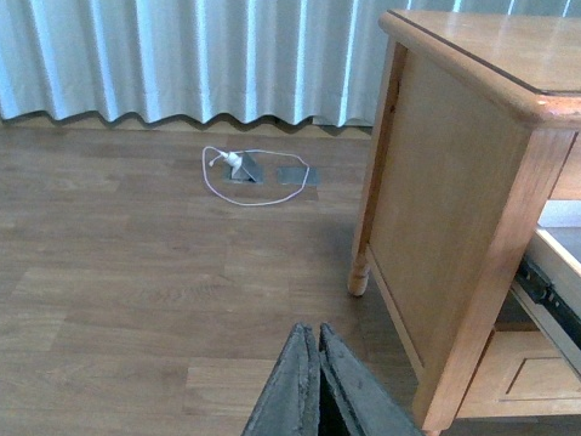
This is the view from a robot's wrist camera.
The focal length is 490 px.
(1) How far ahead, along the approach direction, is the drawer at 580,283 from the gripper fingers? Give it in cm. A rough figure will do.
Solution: Approximately 25 cm.
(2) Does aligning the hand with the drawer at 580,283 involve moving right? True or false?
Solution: True.
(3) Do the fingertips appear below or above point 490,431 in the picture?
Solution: Above.
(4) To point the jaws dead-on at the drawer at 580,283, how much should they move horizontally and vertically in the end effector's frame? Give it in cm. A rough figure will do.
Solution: 26 cm right, 15 cm down.
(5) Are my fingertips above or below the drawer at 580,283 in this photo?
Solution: Below.
